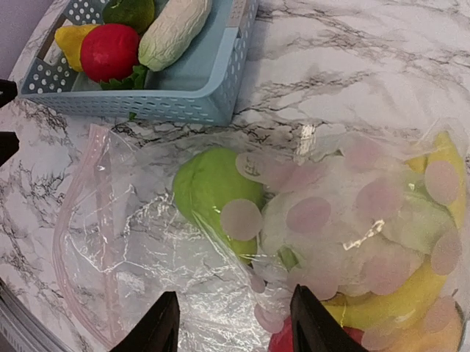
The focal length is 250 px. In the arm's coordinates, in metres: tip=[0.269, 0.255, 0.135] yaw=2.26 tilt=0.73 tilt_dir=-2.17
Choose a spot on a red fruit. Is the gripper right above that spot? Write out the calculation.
Red fruit: pixel (110, 48)
Where the gripper would land: (254, 277)
Offset right in the picture ≈ -0.149 m
Offset up in the picture ≈ 0.216 m
Picture right, in the arm's axes = (cos(yaw), sin(yaw)) = (cos(2.26), sin(2.26)) = (-0.636, 0.772)
Picture up, in the arm's axes = (-sin(yaw), cos(yaw)) = (-0.772, -0.636)
Move = offset right * picture right + offset up * picture up = -0.149 * (-0.636, 0.772) + 0.216 * (-0.772, -0.636) = (-0.072, -0.252) m
Target = tip + move = (0.269, 0.255) + (-0.072, -0.252) = (0.197, 0.003) m
Length of the move = sqrt((-0.072)^2 + (-0.252)^2) = 0.262 m
Lined up (within 0.02 m)? 0.262 >= 0.02, so no
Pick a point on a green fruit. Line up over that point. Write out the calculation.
Green fruit: pixel (208, 182)
Where the gripper would land: (254, 277)
Offset right in the picture ≈ -0.029 m
Offset up in the picture ≈ 0.060 m
Picture right, in the arm's axes = (cos(yaw), sin(yaw)) = (cos(2.26), sin(2.26)) = (-0.636, 0.772)
Picture up, in the arm's axes = (-sin(yaw), cos(yaw)) = (-0.772, -0.636)
Move = offset right * picture right + offset up * picture up = -0.029 * (-0.636, 0.772) + 0.060 * (-0.772, -0.636) = (-0.028, -0.061) m
Target = tip + move = (0.269, 0.255) + (-0.028, -0.061) = (0.241, 0.194) m
Length of the move = sqrt((-0.028)^2 + (-0.061)^2) = 0.067 m
Lined up to begin with (within 0.02 m)? 0.067 >= 0.02, so no
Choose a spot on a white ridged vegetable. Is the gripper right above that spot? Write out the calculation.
White ridged vegetable: pixel (180, 22)
Where the gripper would land: (254, 277)
Offset right in the picture ≈ -0.076 m
Offset up in the picture ≈ 0.246 m
Picture right, in the arm's axes = (cos(yaw), sin(yaw)) = (cos(2.26), sin(2.26)) = (-0.636, 0.772)
Picture up, in the arm's axes = (-sin(yaw), cos(yaw)) = (-0.772, -0.636)
Move = offset right * picture right + offset up * picture up = -0.076 * (-0.636, 0.772) + 0.246 * (-0.772, -0.636) = (-0.142, -0.215) m
Target = tip + move = (0.269, 0.255) + (-0.142, -0.215) = (0.127, 0.040) m
Length of the move = sqrt((-0.142)^2 + (-0.215)^2) = 0.258 m
Lined up (within 0.02 m)? 0.258 >= 0.02, so no
